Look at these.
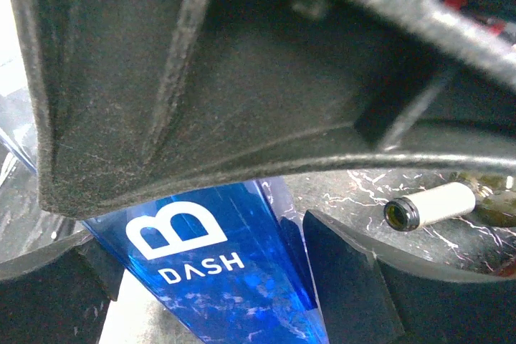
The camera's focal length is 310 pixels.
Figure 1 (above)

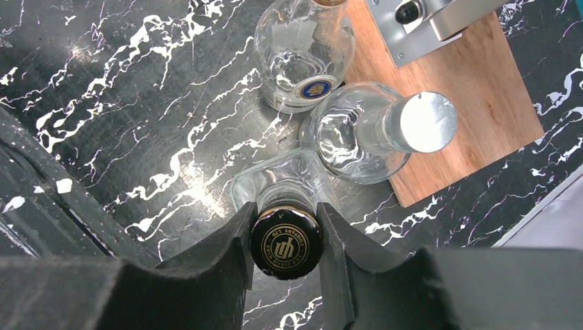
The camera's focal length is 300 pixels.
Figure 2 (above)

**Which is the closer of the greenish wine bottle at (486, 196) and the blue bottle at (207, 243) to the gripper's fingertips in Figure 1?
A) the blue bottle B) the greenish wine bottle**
A

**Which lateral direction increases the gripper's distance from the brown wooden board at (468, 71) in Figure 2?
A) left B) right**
A

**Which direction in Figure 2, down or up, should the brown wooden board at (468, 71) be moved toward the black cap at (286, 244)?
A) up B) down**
B

